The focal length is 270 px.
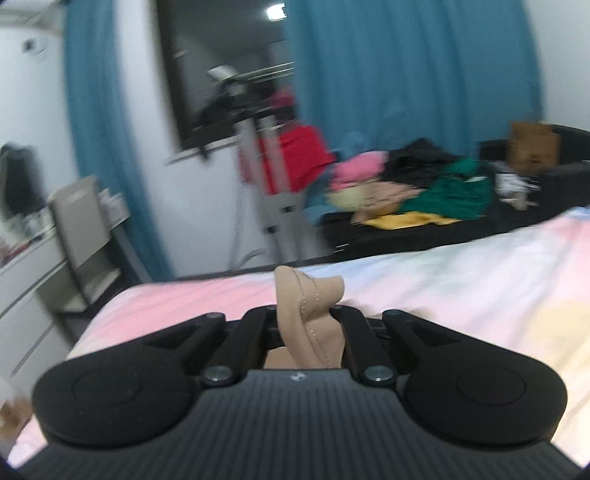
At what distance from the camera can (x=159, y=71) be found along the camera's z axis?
4.299ft

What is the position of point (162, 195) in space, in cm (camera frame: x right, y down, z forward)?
(-87.3, -22.3, 158.4)

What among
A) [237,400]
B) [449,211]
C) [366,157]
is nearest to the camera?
[237,400]

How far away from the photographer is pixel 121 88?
50.99 inches

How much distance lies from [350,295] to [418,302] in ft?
0.320

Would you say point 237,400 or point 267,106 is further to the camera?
point 267,106

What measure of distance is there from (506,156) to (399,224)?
3.125 ft

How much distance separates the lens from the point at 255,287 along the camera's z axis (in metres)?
0.424

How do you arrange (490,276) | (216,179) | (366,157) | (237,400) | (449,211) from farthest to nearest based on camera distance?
(216,179), (366,157), (449,211), (490,276), (237,400)

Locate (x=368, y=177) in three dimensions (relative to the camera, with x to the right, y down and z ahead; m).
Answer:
(0.301, -0.234, 1.171)

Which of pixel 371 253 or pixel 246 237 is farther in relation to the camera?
pixel 246 237

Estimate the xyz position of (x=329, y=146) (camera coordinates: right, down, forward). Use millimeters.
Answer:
(147, -418, 1318)

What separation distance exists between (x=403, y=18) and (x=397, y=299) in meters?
1.460

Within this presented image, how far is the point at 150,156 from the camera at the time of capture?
59.02 inches

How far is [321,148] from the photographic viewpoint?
43.27 inches

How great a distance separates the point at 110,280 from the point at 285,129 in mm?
1157

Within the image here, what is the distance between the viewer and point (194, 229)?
64.80 inches

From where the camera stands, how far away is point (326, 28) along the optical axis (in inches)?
43.11

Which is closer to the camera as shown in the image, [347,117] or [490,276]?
[490,276]

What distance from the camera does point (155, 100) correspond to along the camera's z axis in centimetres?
136.9

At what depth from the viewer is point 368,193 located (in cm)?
106.8

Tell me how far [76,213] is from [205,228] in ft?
2.709

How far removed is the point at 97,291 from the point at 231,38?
1584 mm
